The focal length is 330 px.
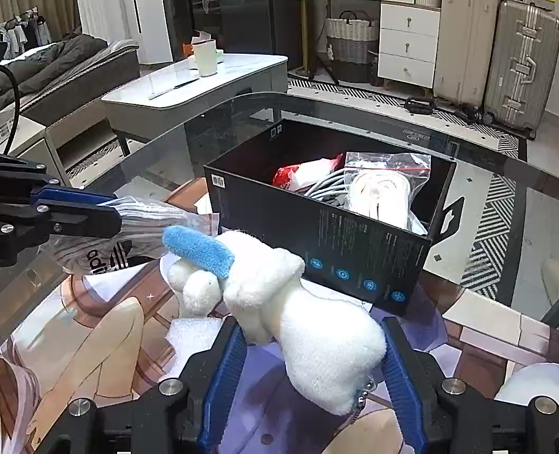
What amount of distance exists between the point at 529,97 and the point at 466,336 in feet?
5.475

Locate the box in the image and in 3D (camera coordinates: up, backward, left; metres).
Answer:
(349, 250), at (-0.015, -0.211, -0.046)

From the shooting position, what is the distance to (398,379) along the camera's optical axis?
0.082m

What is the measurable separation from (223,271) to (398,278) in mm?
125

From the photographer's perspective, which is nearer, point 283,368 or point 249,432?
point 249,432

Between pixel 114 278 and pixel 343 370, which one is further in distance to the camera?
pixel 114 278

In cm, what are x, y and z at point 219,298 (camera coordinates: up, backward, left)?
(-2.7, -12.0, 2.3)

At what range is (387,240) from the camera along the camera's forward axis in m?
0.188

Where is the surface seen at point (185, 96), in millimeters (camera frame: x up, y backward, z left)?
(406, -921, 298)

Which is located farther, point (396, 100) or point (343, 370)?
point (396, 100)

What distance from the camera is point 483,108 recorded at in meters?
1.454

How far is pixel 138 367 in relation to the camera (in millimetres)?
206

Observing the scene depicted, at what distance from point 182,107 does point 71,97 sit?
1036mm

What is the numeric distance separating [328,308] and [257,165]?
0.717 feet

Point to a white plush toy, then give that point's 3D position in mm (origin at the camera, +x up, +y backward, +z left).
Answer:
[296,308], at (-29, -113, -6)

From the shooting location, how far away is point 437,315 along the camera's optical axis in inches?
8.49

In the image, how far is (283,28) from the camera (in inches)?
75.92

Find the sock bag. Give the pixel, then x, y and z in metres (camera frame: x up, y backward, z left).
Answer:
(112,244), at (-0.010, -0.183, 0.105)

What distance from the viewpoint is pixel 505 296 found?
68.0 cm

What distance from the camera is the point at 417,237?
0.175 metres
